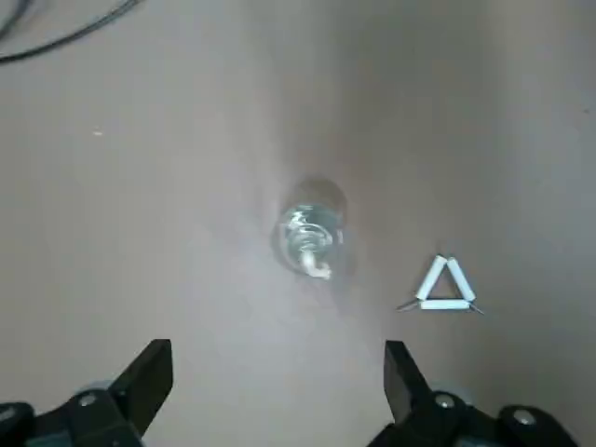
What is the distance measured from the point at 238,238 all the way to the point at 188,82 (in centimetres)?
17.9

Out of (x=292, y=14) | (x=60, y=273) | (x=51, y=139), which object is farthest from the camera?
(x=60, y=273)

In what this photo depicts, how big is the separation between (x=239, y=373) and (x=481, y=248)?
1.082 ft

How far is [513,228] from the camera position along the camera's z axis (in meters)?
0.407

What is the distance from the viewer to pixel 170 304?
1.437ft

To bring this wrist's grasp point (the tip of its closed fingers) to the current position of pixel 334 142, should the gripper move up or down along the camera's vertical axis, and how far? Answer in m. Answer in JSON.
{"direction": "up", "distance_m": 0.145}

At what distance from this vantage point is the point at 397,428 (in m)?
0.078

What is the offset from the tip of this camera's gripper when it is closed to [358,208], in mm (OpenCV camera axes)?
(75, -74, 252)

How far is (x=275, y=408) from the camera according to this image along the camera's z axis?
463mm

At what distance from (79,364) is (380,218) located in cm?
42.0

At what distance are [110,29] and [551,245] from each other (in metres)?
0.541

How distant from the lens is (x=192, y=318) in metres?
0.441

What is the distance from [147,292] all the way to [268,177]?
0.204 meters

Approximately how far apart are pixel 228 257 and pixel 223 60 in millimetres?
217

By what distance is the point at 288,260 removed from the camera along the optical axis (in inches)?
16.68

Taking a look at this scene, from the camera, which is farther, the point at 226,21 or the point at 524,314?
the point at 524,314

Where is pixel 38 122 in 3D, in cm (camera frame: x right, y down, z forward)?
(-29.1, -11.9, 39.9)

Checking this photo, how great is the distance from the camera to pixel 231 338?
1.460 ft

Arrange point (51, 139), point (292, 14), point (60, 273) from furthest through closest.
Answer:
1. point (60, 273)
2. point (51, 139)
3. point (292, 14)

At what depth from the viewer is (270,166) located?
15.81 inches

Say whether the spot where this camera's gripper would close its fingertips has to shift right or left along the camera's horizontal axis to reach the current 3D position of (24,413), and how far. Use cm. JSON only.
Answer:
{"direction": "left", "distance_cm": 6.3}

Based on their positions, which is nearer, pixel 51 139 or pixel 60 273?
pixel 51 139

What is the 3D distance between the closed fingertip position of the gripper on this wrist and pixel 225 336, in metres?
0.311

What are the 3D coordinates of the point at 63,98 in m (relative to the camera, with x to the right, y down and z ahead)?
(-0.259, -0.143, 0.393)

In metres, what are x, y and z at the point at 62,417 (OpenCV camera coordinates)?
(-0.060, 0.048, 0.091)

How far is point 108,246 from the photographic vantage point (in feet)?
1.396

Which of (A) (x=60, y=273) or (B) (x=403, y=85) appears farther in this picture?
(A) (x=60, y=273)
